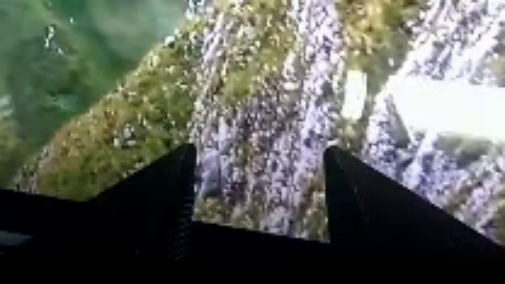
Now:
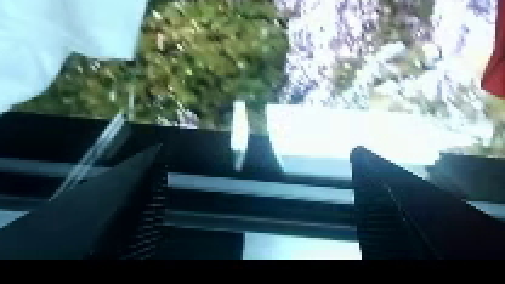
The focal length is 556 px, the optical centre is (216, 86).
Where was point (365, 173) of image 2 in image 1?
on the gripper
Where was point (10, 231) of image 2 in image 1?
on the gripper
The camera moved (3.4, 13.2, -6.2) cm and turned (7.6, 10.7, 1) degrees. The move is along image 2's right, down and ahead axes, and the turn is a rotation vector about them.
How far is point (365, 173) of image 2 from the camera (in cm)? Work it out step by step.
Match in image 1: it moves with the camera, so can't triangulate
Depth by eye ≈ 16.0 cm
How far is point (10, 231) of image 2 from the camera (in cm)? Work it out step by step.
Match in image 1: it moves with the camera, so can't triangulate
Depth by eye ≈ 11.2 cm
